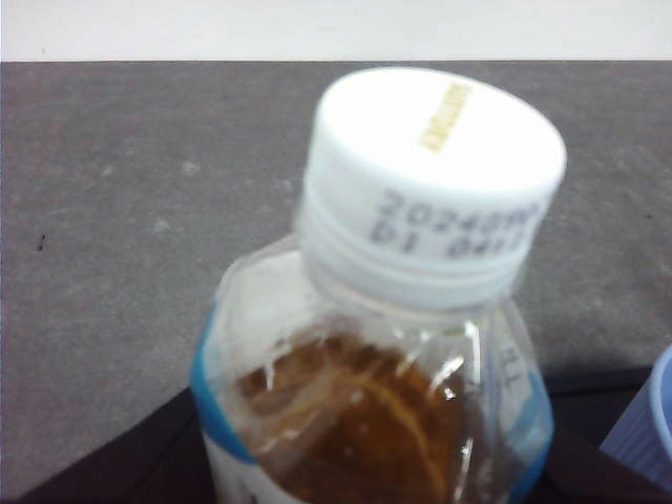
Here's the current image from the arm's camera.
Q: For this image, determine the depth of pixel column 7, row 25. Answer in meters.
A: Approximately 0.474 meters
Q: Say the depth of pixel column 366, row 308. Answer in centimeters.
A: Approximately 23.1 centimeters
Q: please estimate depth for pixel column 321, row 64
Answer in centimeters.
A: Approximately 55.3 centimeters
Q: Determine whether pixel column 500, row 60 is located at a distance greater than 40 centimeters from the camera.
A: Yes
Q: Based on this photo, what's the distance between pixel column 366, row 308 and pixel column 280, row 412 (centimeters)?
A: Approximately 15.0 centimeters
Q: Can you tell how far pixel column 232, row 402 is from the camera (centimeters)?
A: Approximately 11.0 centimeters
